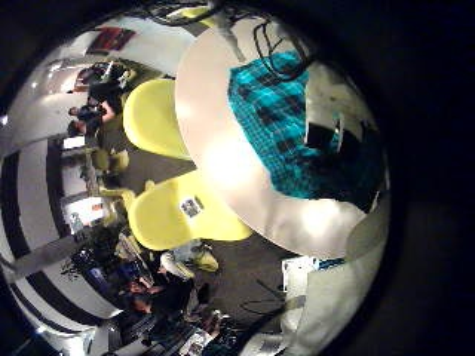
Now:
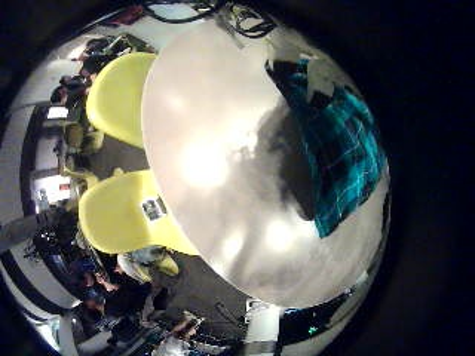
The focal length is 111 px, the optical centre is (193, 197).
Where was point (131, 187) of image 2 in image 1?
[170, 192]
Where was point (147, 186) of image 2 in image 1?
[183, 189]
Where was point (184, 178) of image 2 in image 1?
[222, 170]
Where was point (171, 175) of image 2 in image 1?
[213, 171]
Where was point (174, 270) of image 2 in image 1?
[213, 266]
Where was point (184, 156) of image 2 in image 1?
[219, 157]
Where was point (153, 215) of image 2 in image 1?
[192, 213]
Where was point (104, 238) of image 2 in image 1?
[153, 237]
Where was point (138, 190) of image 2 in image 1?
[176, 194]
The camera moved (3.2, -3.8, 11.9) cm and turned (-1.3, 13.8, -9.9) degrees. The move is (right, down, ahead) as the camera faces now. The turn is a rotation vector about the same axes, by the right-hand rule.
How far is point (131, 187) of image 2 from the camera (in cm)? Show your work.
Same point in image 1: (170, 192)
Lens distortion: too large to triangulate
Estimated depth ~ 61.4 cm
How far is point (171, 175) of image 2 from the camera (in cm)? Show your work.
Same point in image 1: (213, 171)
Lens distortion: small
Without the rotation = (213, 171) rotated by (1.3, -13.8, 9.9) degrees = (191, 170)
Parallax in x = 191 - 171 = 20 px
Pixels from centre = 191 - 193 = -2 px
Depth = (focal length * move right - pixels from centre * move ahead) / parallax = (111 * 3.2 - (-2) * 11.9) / 20 = (355.2 - (-23.8)) / 20 = 379 / 20 = 18.9 cm
